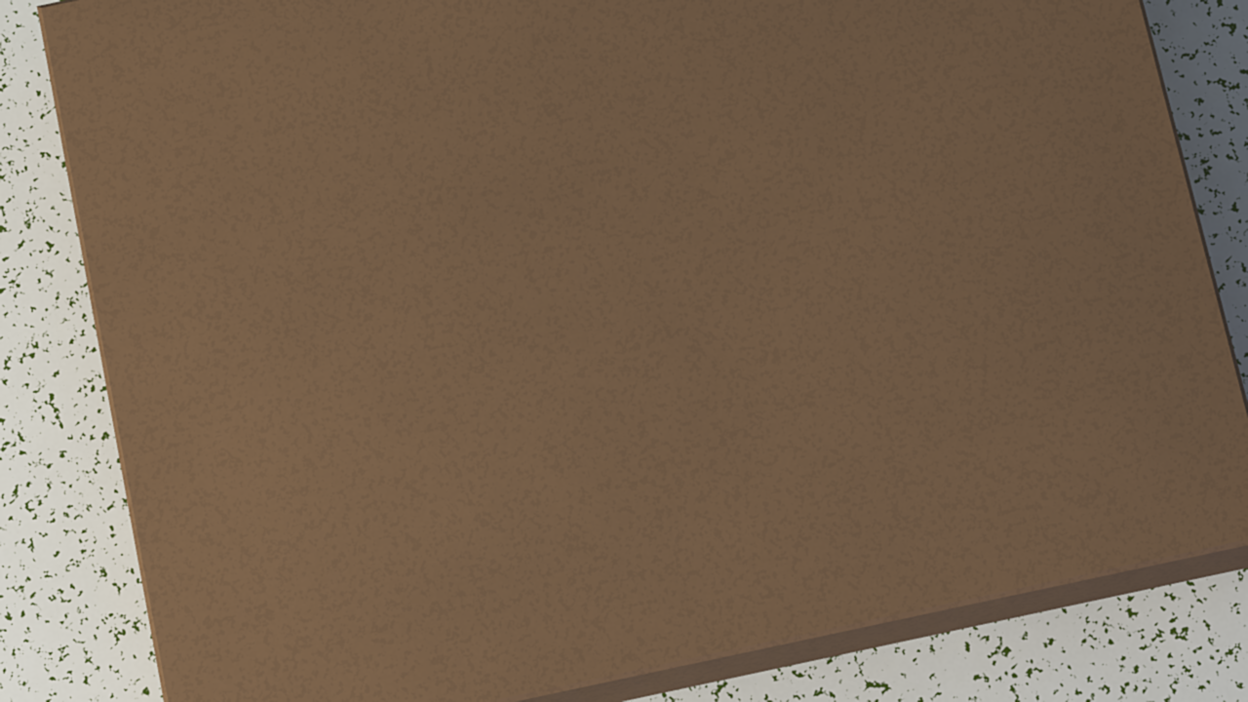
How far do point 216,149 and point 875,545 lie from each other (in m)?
0.12

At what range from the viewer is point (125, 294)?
1.786ft

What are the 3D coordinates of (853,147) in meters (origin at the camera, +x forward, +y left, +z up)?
(0.549, -0.037, 0.033)

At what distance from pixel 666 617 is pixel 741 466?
2.7 centimetres

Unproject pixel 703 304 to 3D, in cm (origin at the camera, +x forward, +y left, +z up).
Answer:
(54.3, -1.3, 0.7)

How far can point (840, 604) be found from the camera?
0.53 meters

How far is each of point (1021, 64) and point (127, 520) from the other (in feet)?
0.54

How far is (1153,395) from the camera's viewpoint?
53.9 cm

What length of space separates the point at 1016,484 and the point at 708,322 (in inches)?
2.16

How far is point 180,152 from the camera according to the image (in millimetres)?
550

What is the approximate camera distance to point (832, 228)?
0.55 m

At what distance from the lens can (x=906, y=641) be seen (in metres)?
0.56

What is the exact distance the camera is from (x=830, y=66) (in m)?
0.55

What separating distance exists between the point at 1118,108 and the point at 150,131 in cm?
15.6

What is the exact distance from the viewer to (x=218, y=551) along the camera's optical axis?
0.54 m

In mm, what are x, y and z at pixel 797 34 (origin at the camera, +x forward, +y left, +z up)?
(553, -28, 51)

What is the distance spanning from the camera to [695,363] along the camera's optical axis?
541 mm

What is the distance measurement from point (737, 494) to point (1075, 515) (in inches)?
2.08
